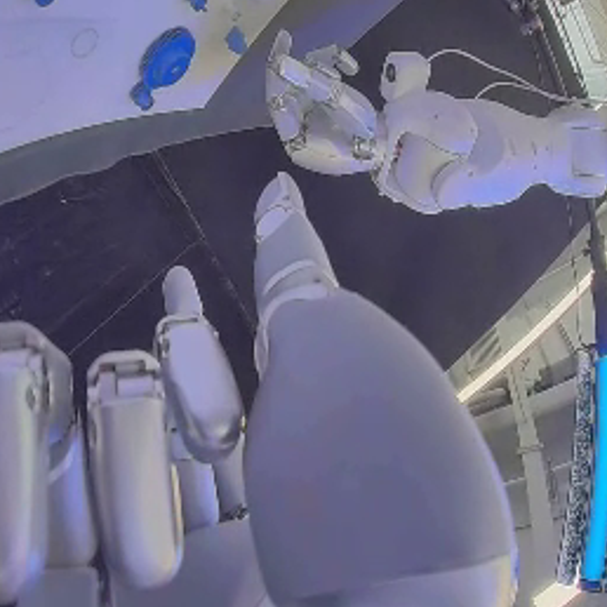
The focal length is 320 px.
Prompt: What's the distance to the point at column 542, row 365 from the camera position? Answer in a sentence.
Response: Relative to the camera, the point at column 542, row 365 sits at a depth of 2.637 m.

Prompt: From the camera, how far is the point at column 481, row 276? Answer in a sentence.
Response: The estimated depth of the point at column 481, row 276 from the camera is 1.178 m.

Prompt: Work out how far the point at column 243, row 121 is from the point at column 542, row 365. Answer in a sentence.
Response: The point at column 542, row 365 lies at a distance from the point at column 243, row 121 of about 3.301 m.

